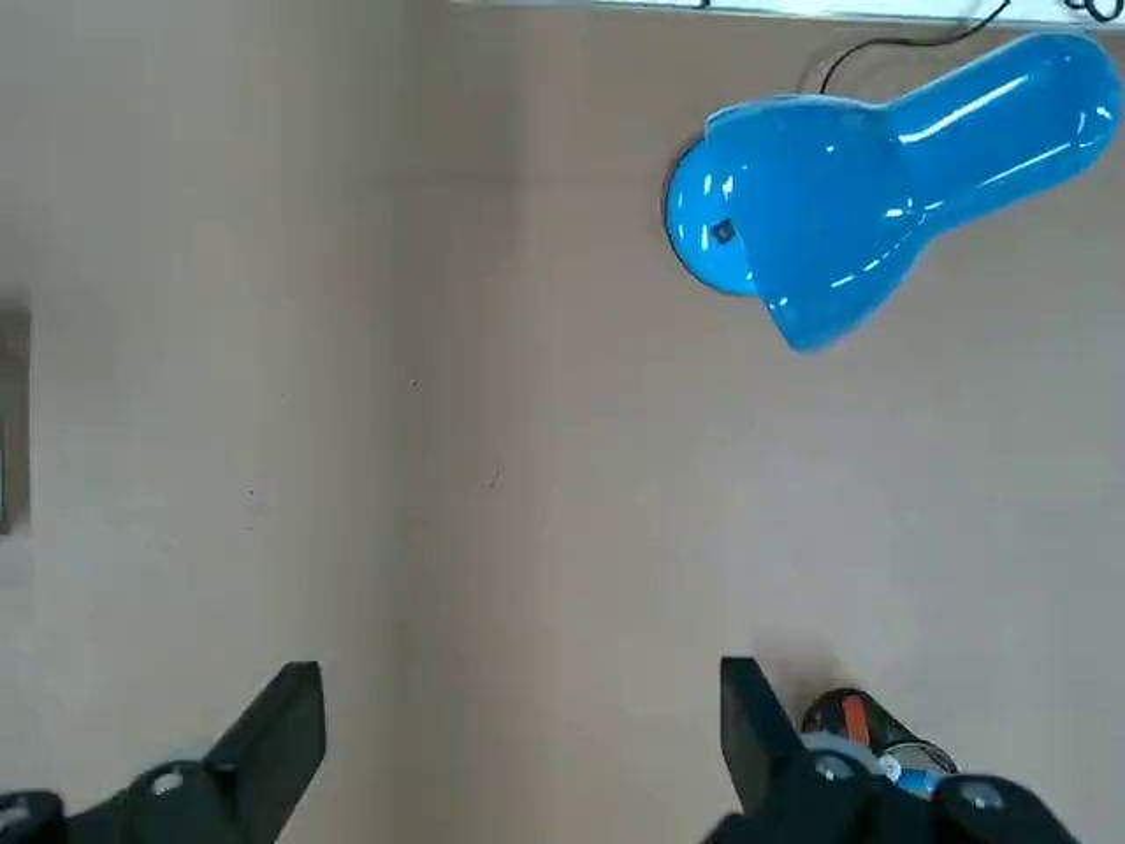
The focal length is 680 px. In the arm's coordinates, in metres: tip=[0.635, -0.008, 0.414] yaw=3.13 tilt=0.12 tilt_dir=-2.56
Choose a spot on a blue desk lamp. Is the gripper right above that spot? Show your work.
Blue desk lamp: at (805, 201)
Where the gripper would land: (508, 467)
Offset right in the picture ≈ 0.107 m
Offset up in the picture ≈ 0.131 m
Picture right, in the arm's axes = (cos(yaw), sin(yaw)) = (cos(3.13), sin(3.13)) = (-1.000, 0.012)
Picture up, in the arm's axes = (-sin(yaw), cos(yaw)) = (-0.012, -1.000)
Move = offset right × picture right + offset up × picture up = 0.107 × (-1.000, 0.012) + 0.131 × (-0.012, -1.000) = (-0.109, -0.130) m
New position = tip + move = (0.635, -0.008) + (-0.109, -0.130) = (0.526, -0.138) m
Length of the move = √((-0.109)² + (-0.130)²) = 0.170 m
Lined up (within 0.02 m)? 0.170 ≥ 0.02, so no
